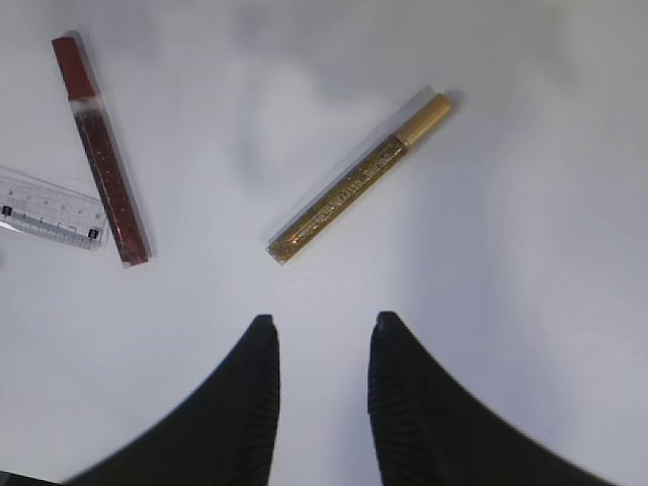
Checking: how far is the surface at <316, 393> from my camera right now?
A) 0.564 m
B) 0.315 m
B)
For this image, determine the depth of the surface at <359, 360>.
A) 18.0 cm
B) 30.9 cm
B)
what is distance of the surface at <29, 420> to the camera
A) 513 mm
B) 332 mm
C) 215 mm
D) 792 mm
B)
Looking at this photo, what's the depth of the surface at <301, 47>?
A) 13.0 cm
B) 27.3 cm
B)
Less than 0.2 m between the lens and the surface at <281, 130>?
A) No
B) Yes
A)
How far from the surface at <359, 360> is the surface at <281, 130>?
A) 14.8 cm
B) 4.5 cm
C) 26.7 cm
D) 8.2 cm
A)
